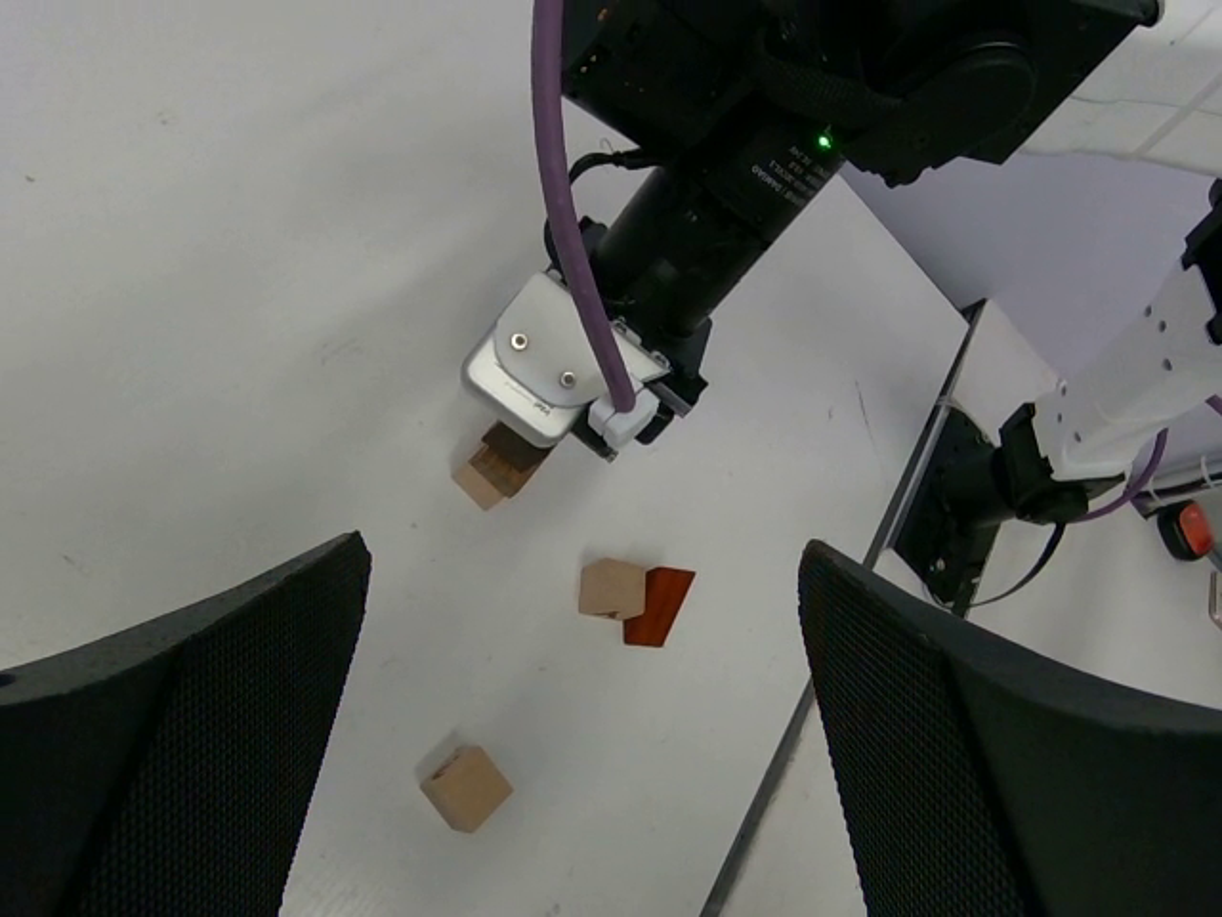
If columns are counted from the image's right edge, is the reddish-brown block at <669, 587>'s column number minus the small block at <468, 788>'s negative or positive? Answer: negative
In the image, which direction should the reddish-brown block at <669, 587> be nudged to increase its distance from the small block at <468, 788>, right or left? Answer: right
